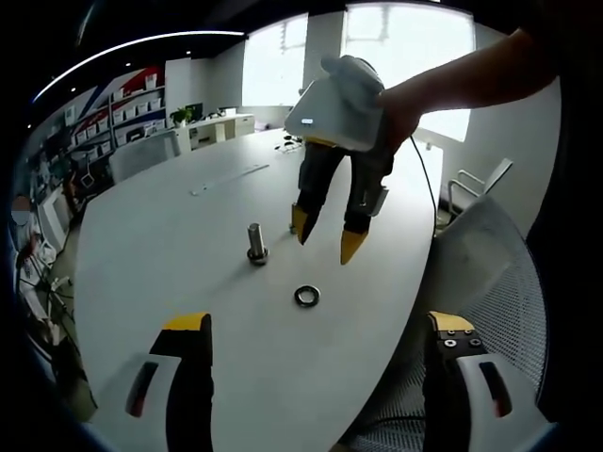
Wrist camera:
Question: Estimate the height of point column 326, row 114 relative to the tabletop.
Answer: approx. 227 millimeters

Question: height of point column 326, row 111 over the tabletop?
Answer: approx. 228 millimeters

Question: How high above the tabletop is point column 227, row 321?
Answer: approx. 0 millimeters

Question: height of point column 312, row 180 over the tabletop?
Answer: approx. 149 millimeters

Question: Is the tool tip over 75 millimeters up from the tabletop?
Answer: yes

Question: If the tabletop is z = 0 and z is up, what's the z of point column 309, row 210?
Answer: approx. 114 millimeters

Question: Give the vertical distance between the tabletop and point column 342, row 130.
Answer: approx. 216 millimeters

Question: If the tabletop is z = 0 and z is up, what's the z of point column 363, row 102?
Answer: approx. 239 millimeters

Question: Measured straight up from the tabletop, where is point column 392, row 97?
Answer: approx. 251 millimeters

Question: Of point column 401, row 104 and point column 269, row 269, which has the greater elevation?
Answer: point column 401, row 104

